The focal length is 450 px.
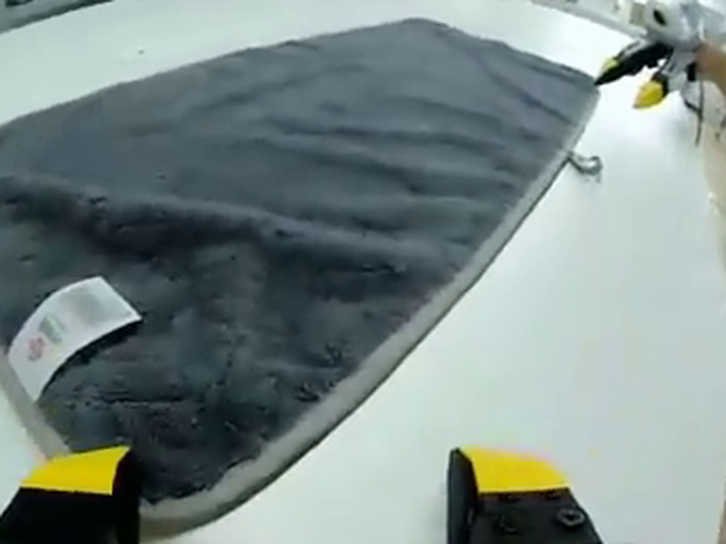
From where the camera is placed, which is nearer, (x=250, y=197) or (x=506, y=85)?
(x=250, y=197)

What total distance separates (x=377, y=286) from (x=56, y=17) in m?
0.943

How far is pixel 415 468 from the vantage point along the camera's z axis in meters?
0.130

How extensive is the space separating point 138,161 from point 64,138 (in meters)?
0.080

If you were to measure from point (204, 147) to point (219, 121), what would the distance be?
0.038 metres

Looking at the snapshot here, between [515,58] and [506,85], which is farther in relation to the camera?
[515,58]

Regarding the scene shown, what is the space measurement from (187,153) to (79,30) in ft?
1.791

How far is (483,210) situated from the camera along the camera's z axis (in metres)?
0.237

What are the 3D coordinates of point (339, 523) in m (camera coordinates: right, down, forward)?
(-0.004, 0.071, 0.114)

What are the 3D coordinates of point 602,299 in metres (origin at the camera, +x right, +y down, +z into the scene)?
(0.120, 0.014, 0.202)

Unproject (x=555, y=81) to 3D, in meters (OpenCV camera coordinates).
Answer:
(0.246, -0.228, 0.485)

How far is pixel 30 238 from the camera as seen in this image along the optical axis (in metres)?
0.172

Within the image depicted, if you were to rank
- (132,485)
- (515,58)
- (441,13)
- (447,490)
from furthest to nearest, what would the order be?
(441,13), (515,58), (447,490), (132,485)

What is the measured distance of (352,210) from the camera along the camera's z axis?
21.7 cm

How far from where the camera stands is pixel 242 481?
116 mm

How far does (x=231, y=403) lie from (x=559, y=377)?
0.123 m

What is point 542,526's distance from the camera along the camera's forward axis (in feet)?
0.248

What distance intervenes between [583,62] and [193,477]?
82.3 cm

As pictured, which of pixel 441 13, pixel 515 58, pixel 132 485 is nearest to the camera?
pixel 132 485

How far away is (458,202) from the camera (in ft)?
0.779

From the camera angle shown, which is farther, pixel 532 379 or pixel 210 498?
pixel 532 379

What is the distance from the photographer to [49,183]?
198 millimetres

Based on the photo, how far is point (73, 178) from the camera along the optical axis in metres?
0.215
